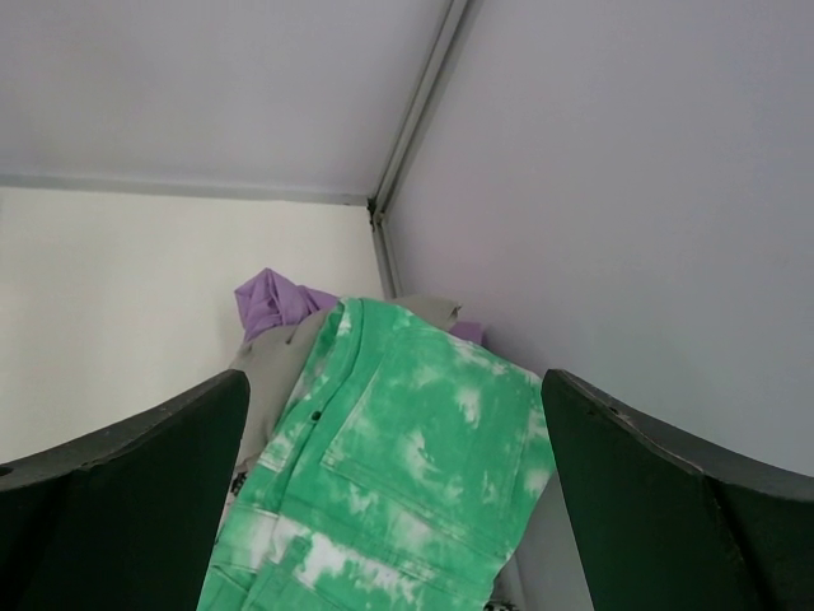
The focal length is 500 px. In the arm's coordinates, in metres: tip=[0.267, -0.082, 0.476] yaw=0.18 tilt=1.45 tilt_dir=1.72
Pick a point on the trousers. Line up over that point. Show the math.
Trousers: pixel (433, 511)
Where the gripper would land: (292, 523)
Error right in the picture ≈ 0.102 m
Error up in the picture ≈ 0.013 m
Picture right, in the arm's axes = (cos(yaw), sin(yaw)) = (cos(0.18), sin(0.18)) = (0.984, 0.179)
Picture up, in the arm's axes = (-sin(yaw), cos(yaw)) = (-0.179, 0.984)
Move = error right * picture right + error up * picture up = 0.102 * (0.984, 0.179) + 0.013 * (-0.179, 0.984) = (0.098, 0.031) m
Target = tip + move = (0.267, -0.082) + (0.098, 0.031) = (0.365, -0.051) m
Length of the move = sqrt(0.098^2 + 0.031^2) = 0.103 m
Already lined up (within 0.02 m)? 0.103 >= 0.02, so no
